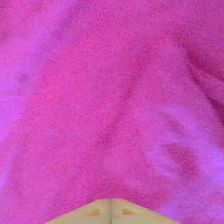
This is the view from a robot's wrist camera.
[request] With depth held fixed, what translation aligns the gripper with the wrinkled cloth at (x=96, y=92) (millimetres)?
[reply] Left by 10 mm, up by 16 mm
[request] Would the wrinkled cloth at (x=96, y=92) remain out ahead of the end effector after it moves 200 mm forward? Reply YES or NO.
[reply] NO
